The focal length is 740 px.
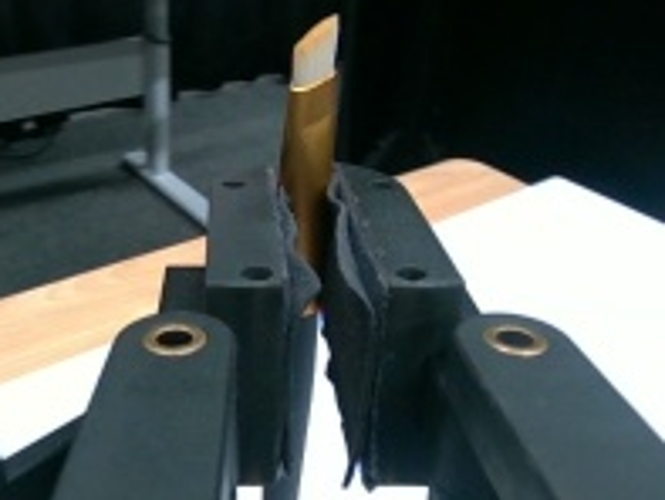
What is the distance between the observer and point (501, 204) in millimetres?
623

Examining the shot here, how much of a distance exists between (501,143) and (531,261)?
2.903 feet

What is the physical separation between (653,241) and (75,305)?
1.433ft

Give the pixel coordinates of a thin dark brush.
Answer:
[312, 130]

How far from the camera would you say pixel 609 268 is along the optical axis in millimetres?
552

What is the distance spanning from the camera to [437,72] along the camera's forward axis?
4.855ft

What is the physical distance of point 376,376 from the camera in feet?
0.29

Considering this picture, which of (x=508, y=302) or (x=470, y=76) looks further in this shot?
(x=470, y=76)

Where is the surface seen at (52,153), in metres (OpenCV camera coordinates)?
(-0.820, -0.282, 2.070)

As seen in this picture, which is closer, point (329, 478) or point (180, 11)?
point (329, 478)

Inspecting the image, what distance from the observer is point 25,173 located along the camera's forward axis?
6.363 feet

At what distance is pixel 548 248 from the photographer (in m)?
0.57

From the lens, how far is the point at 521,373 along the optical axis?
7.5 centimetres

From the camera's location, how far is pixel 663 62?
3.544 ft

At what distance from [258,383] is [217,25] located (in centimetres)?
246.8

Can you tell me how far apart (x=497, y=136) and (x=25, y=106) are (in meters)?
1.09

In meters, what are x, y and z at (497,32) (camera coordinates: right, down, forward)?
(0.291, -0.389, 1.355)

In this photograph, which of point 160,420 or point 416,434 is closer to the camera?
point 160,420
